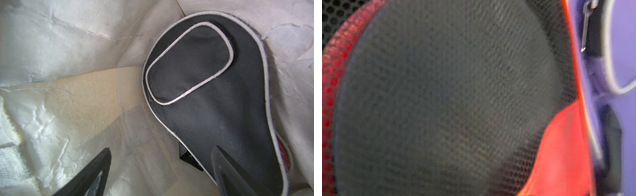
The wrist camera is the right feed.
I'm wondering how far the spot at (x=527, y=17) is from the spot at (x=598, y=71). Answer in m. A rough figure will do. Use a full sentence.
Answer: Measured in 3D, the distance from the spot at (x=598, y=71) to the spot at (x=527, y=17) is 0.09 m.
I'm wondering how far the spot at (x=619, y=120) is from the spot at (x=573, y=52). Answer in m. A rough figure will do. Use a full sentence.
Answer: Measured in 3D, the distance from the spot at (x=573, y=52) to the spot at (x=619, y=120) is 0.09 m.
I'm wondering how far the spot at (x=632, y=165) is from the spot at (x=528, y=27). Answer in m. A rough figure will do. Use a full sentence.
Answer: Measured in 3D, the distance from the spot at (x=528, y=27) to the spot at (x=632, y=165) is 0.16 m.
